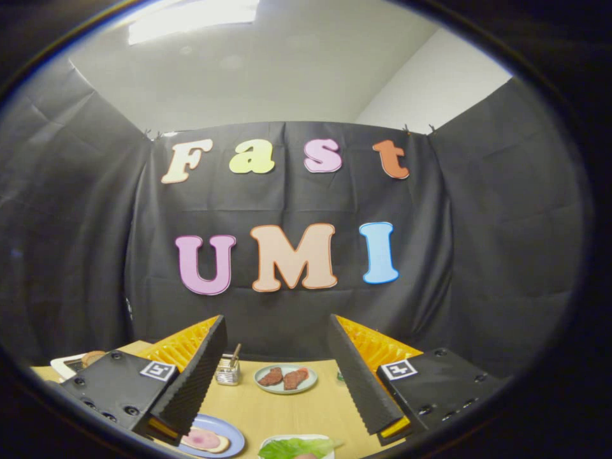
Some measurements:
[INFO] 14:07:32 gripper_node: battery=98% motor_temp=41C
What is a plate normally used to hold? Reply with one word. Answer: Food
What distance is the small metal holder at (228, 371) from the camera at? (in millimetres) Roughly is fine. Answer: ~466 millimetres.
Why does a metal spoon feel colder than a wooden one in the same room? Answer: Metal conducts heat away from your hand faster than wood does.
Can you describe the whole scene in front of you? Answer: Two black and yellow gripper fingers reach over a light wooden table with plates of food, including what looks like meat and some leafy greens. Behind the table hangs a black cloth with colourful letters spelling "Fast UMI". A pale ceiling with a bright light is visible above.
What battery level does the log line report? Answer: 98%
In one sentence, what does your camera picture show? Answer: It shows a gripper over a wooden table with several dishes of food, in front of a black curtain decorated with colourful letters.
